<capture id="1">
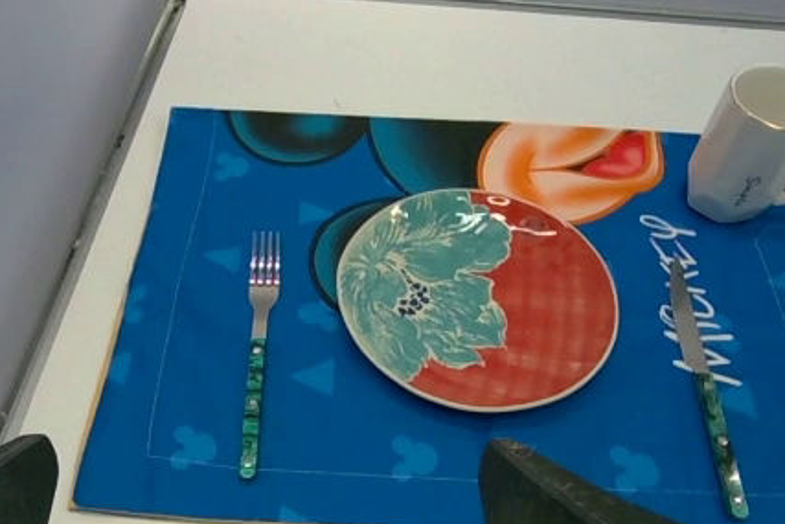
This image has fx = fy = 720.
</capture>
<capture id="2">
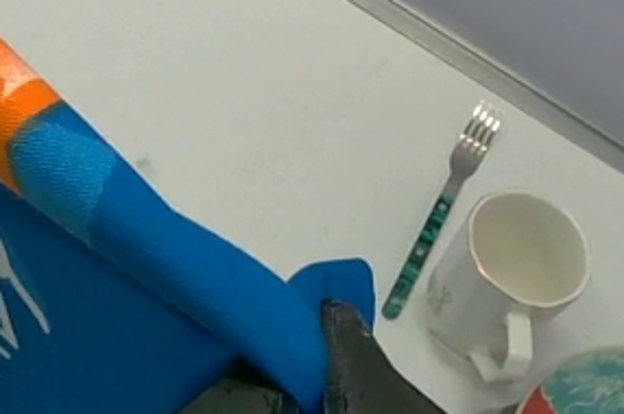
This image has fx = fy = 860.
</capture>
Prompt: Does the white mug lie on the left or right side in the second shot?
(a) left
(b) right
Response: (b) right

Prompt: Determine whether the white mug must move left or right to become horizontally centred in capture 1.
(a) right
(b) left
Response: (b) left

